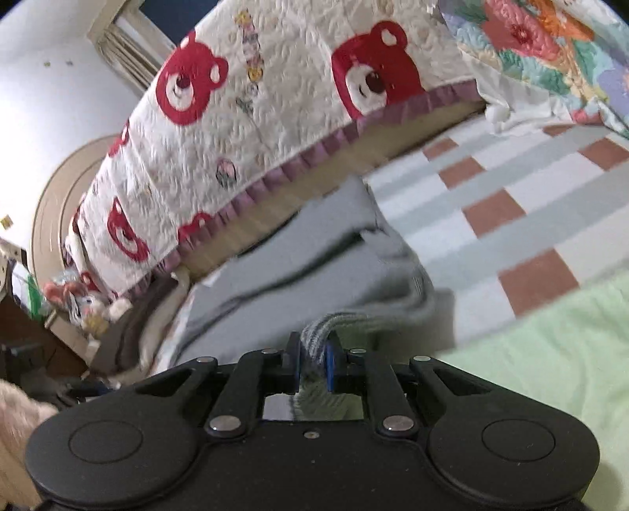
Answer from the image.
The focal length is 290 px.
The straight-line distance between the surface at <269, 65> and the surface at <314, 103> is 13.9 cm.
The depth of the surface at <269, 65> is 52.7 cm.
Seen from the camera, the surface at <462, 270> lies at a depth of 27.9 cm.
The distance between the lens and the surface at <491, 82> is 39.7 cm.
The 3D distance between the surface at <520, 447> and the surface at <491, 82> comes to 62.0 cm.
